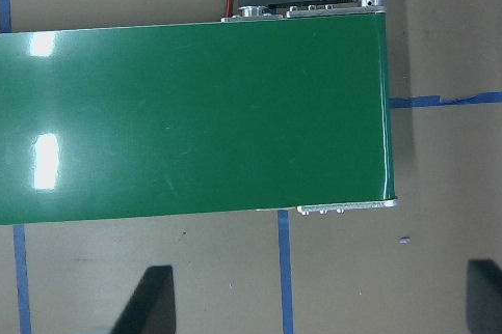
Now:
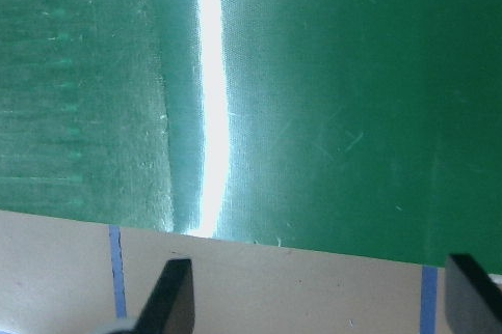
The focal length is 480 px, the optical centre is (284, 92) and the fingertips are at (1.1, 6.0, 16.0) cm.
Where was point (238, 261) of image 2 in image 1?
[137, 256]
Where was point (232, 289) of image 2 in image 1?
[132, 282]
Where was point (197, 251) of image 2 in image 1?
[101, 253]
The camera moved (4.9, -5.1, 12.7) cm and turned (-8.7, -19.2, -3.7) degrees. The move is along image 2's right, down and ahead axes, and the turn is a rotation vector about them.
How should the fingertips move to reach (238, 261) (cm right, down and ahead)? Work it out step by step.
Match in image 1: (137, 256)
Lens distortion: small
Corrected for the turn = (137, 256) rotated by (8.7, 19.2, 3.7) degrees = (298, 168)
Shift in y = 168 - 261 = -93 px
Pixels from centre = 168 - 92 = 76 px
Depth = (focal length * move down - pixels from centre * move ahead) / shift = (480 * (-5.1) - 76 * 12.7) / (-93) = (-2448 - 965.2) / (-93) = -3413.2 / (-93) = 36.7 cm
Right of the camera = (x - centre x) * depth / focal length = (238 - 284) * 36.7 / 480 = -3.5 cm
Down from the camera = (y - centre y) * depth / focal length = (261 - 92) * 36.7 / 480 = 12.9 cm
From the fingertips = (right, down, depth) - fingertips = (-3.5, 12.9, 36.7) - (1.1, 6.0, 16.0) = (-4.6, 6.9, 20.7) cm
Would the fingertips close on that exact spot? no
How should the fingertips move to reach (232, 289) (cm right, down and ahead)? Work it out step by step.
Match in image 1: (132, 282)
Lens distortion: small
Corrected for the turn = (132, 282) rotated by (8.7, 19.2, 3.7) degrees = (292, 190)
Shift in y = 190 - 289 = -99 px
Pixels from centre = 190 - 92 = 98 px
Depth = (focal length * move down - pixels from centre * move ahead) / shift = (480 * (-5.1) - 98 * 12.7) / (-99) = (-2448 - 1244.6) / (-99) = -3692.6 / (-99) = 37.3 cm
Right of the camera = (x - centre x) * depth / focal length = (232 - 284) * 37.3 / 480 = -4.0 cm
Down from the camera = (y - centre y) * depth / focal length = (289 - 92) * 37.3 / 480 = 15.3 cm
From the fingertips = (right, down, depth) - fingertips = (-4.0, 15.3, 37.3) - (1.1, 6.0, 16.0) = (-5.1, 9.3, 21.3) cm
Would the fingertips close on that exact spot? no
